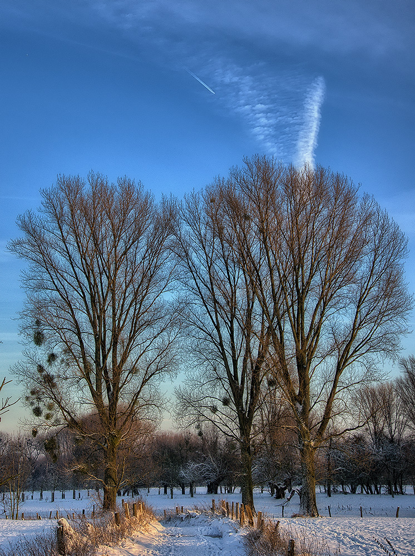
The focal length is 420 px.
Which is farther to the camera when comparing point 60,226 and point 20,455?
point 20,455

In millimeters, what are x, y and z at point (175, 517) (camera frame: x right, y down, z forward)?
(-1657, 12435, 21516)

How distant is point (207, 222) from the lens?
1920cm

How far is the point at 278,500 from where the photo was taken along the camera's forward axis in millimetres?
44188

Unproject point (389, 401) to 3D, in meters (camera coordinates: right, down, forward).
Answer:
(18.31, 12.42, 41.88)

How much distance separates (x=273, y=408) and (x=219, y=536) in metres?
6.67

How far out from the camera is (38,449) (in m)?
47.1

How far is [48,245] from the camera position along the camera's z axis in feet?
58.3

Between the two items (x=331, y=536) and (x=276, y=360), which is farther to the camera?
(x=276, y=360)

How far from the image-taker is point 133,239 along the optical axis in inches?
749

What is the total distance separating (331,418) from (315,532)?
21.9ft

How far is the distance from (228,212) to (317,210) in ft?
12.8

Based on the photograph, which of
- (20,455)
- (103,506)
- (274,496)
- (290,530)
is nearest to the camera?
(290,530)

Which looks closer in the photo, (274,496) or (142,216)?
(142,216)

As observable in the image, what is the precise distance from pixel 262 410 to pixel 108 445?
7.16 m

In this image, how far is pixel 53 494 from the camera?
54.2 meters

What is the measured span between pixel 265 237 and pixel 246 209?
63.4 inches

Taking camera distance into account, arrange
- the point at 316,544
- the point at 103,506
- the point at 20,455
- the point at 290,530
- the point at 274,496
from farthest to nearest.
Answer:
1. the point at 274,496
2. the point at 20,455
3. the point at 103,506
4. the point at 290,530
5. the point at 316,544

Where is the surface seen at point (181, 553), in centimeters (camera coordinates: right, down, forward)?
(-80, 837, 1262)

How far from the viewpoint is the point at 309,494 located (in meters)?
17.0

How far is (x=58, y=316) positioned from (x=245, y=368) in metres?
8.11

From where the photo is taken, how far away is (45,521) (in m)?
21.0

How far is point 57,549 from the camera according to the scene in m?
9.01
